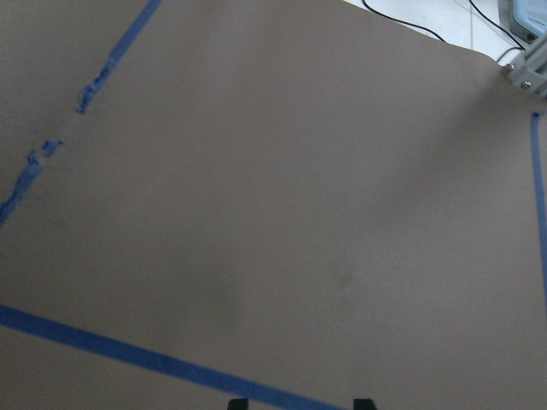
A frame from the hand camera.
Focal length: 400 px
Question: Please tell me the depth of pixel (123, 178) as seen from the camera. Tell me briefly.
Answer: About 10.7 inches.

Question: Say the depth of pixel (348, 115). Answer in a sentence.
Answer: Its depth is about 14.0 inches.

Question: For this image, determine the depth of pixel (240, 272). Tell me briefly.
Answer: 10.3 inches from the camera.

